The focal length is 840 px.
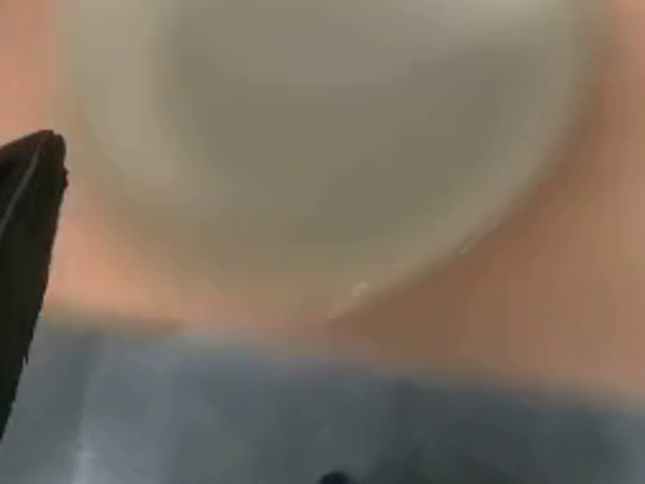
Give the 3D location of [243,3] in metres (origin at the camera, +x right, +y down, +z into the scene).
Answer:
(-0.022, -0.066, 0.224)

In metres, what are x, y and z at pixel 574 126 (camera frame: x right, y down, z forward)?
(0.059, -0.027, 0.193)

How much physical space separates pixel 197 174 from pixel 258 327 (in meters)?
0.044

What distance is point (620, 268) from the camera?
0.605 feet

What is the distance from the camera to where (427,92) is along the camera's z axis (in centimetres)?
20.5

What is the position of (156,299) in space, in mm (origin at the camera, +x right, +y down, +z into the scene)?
(-42, 14, 213)

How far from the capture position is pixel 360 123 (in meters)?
0.208

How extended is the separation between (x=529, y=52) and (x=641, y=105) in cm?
2.9

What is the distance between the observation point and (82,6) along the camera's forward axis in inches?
9.40

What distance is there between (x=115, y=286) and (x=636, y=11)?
0.146 m

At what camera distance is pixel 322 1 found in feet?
0.715

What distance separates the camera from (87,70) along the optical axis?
0.765 ft

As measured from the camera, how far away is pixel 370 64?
0.691 ft

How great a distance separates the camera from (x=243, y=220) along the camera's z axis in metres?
0.211

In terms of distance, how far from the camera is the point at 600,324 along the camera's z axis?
0.183 meters

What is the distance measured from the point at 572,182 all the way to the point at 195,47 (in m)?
0.107

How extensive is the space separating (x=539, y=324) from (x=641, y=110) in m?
0.055

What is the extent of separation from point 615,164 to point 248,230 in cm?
8.9
